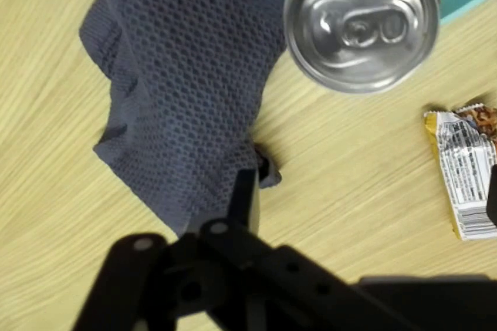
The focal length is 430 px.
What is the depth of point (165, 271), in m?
0.10
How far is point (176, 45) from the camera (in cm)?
22.9
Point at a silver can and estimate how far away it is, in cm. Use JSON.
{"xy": [363, 4], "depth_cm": 14.6}
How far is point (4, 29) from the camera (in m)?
0.28
